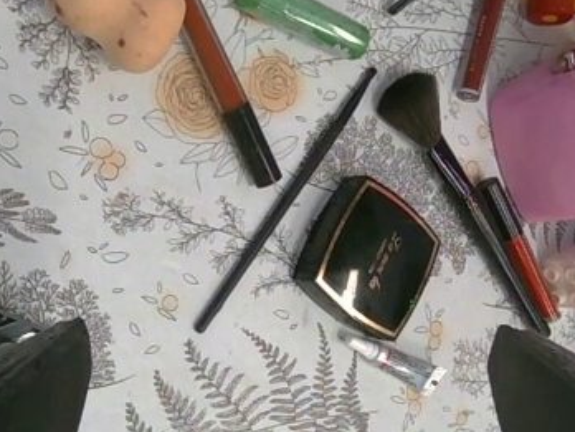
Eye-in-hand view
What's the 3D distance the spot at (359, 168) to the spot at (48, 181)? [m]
The estimated distance from the spot at (48, 181) to the spot at (359, 168) is 0.158 m.
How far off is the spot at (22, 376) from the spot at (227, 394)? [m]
The distance separating the spot at (227, 394) and the spot at (22, 376) is roughly 0.222 m.
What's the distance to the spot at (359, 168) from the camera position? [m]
The spot at (359, 168) sits 0.371 m from the camera.
